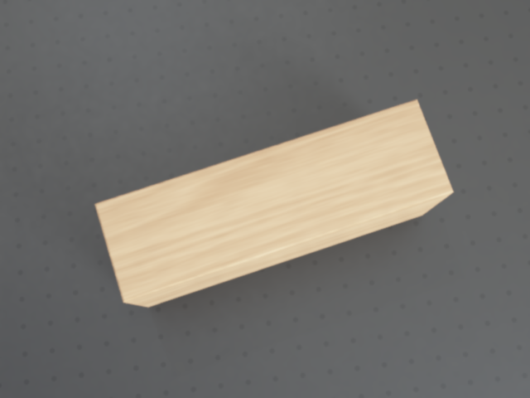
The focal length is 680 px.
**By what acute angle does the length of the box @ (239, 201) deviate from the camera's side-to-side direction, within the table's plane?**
18 degrees.

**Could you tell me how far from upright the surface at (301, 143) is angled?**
90 degrees.

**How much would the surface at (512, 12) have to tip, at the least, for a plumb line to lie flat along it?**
90 degrees.

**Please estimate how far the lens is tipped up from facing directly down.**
11 degrees.

